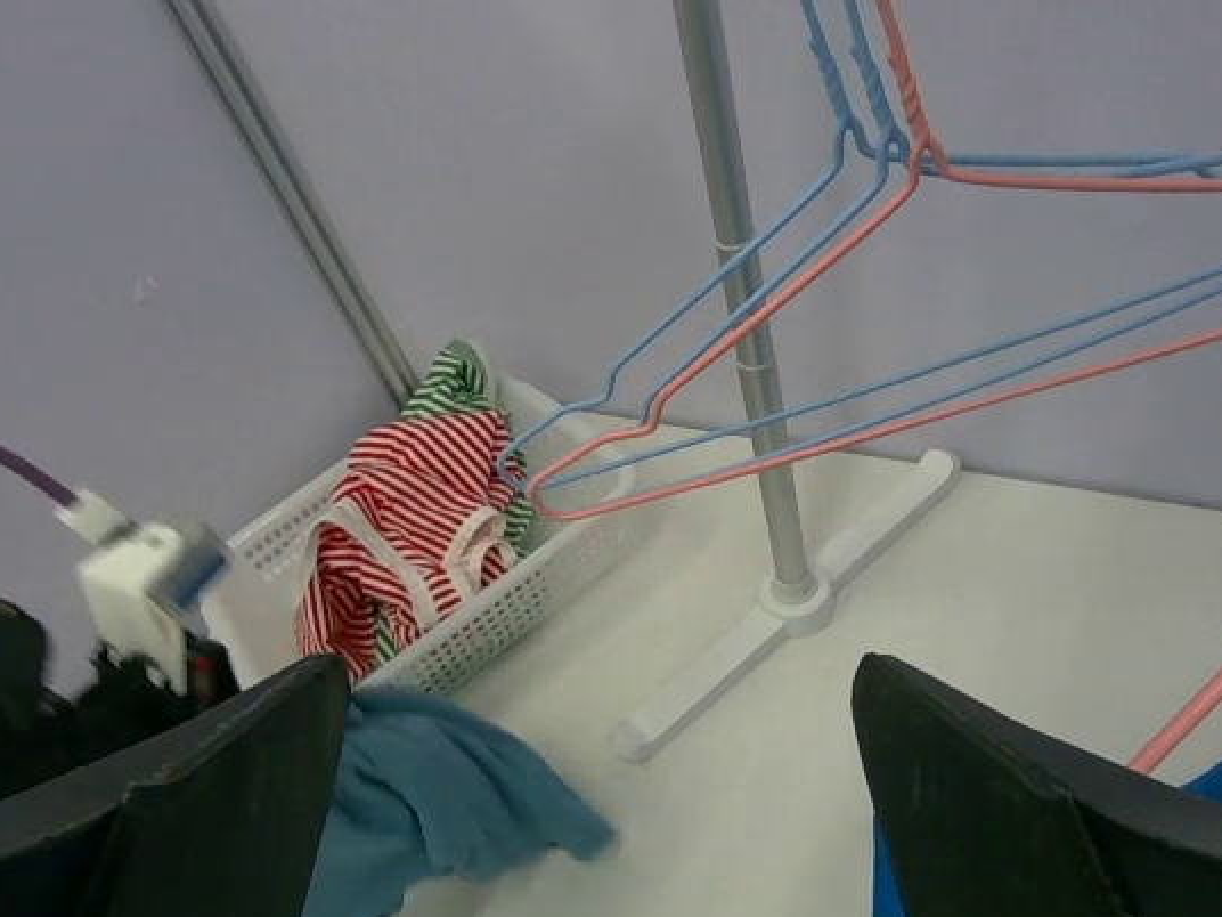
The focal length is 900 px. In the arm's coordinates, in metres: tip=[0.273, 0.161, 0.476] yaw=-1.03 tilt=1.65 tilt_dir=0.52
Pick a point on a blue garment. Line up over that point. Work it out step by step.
Blue garment: at (445, 792)
Spot straight below the gripper: below the picture
Error right in the picture: about -0.181 m
Error up in the picture: about 0.172 m
Picture right, in the arm's axes = (cos(yaw), sin(yaw)) = (cos(-1.03), sin(-1.03)) = (0.515, -0.857)
Picture up, in the arm's axes = (-sin(yaw), cos(yaw)) = (0.857, 0.515)
Move = error right * picture right + error up * picture up = -0.181 * (0.515, -0.857) + 0.172 * (0.857, 0.515) = (0.054, 0.244) m
Target = tip + move = (0.273, 0.161) + (0.054, 0.244) = (0.327, 0.405) m
Length of the move = sqrt(0.054^2 + 0.244^2) = 0.250 m
Lined up already (within 0.02 m)? 0.250 >= 0.02, so no
